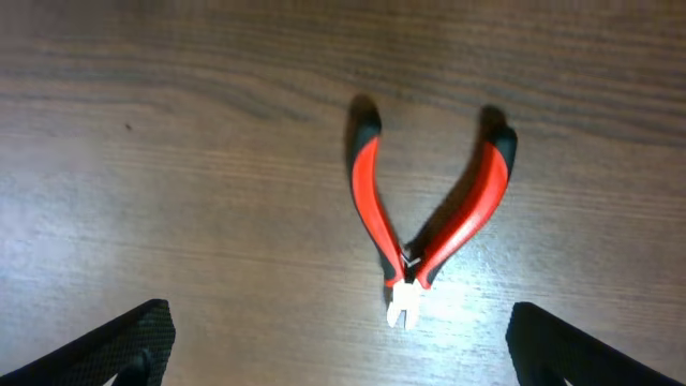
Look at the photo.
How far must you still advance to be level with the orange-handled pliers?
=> Roughly 62 mm.
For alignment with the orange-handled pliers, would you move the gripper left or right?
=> Right.
